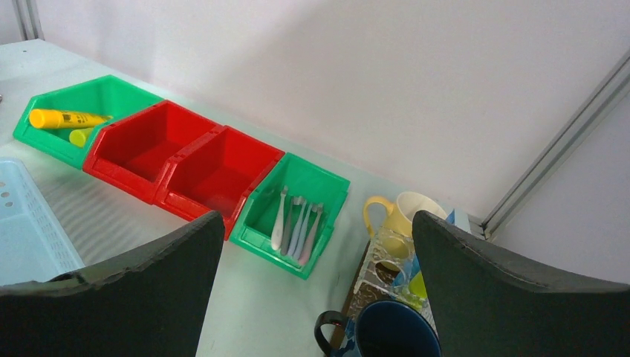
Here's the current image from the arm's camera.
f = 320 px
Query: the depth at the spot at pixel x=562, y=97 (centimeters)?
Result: Roughly 57.0 centimeters
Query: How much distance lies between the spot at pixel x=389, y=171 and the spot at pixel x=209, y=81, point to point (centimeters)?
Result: Roughly 46.6 centimeters
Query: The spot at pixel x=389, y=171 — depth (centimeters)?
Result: Roughly 74.0 centimeters
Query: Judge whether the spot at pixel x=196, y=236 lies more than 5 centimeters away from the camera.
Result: Yes
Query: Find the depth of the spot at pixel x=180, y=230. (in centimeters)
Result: Roughly 11.5 centimeters
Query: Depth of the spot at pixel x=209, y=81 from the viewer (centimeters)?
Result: Roughly 73.6 centimeters
